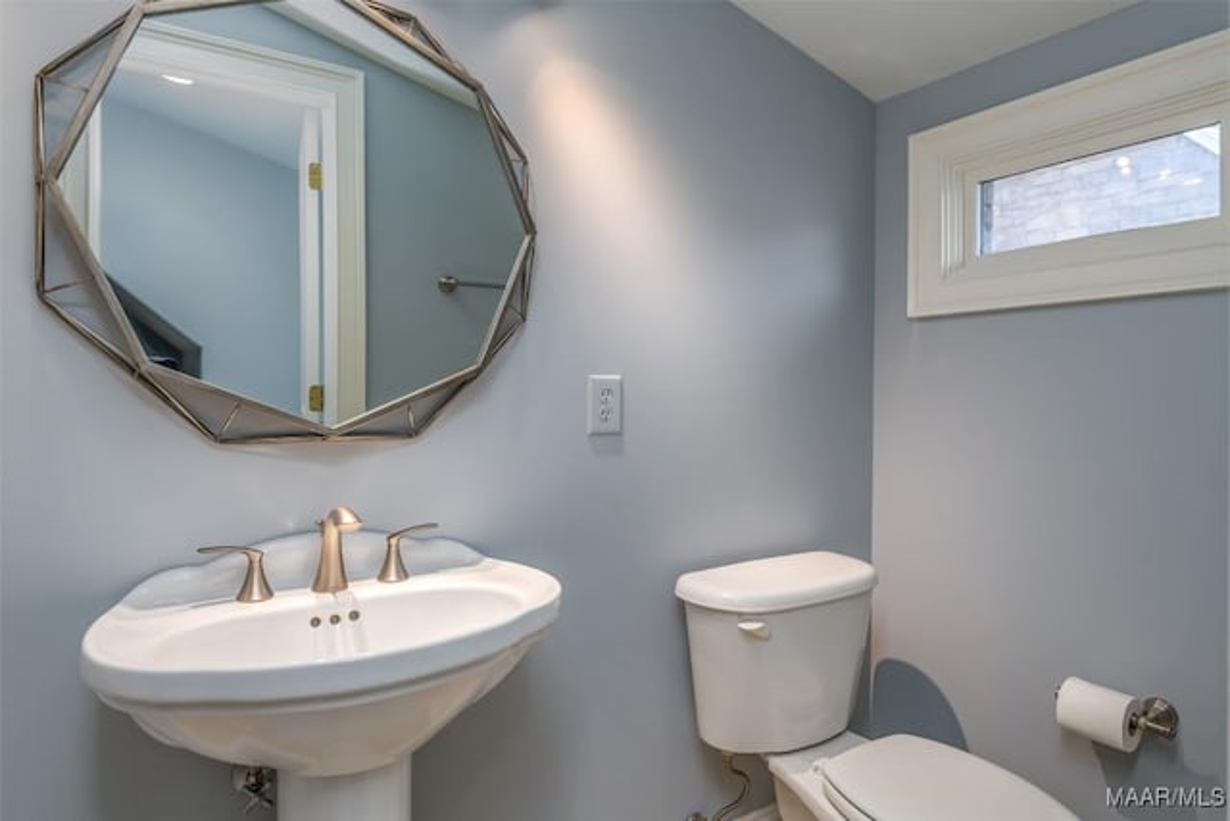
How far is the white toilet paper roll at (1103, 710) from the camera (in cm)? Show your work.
Edges: (1054, 702), (1141, 732)
Real size ≈ 18.4 cm
Size in the image = √((1141 − 1054)² + (732 − 702)²) = 92 px
Focal length ≈ 680 px
Distance from the camera = focal length × real size ÷ size in the image = 680 × 18.4 ÷ 92 = 136.0 cm
